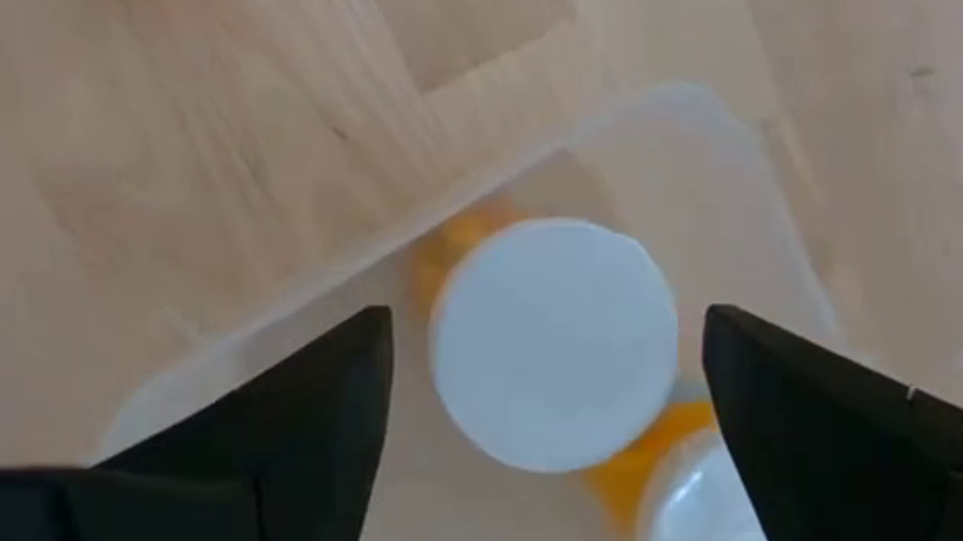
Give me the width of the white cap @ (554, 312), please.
~4.5 centimetres
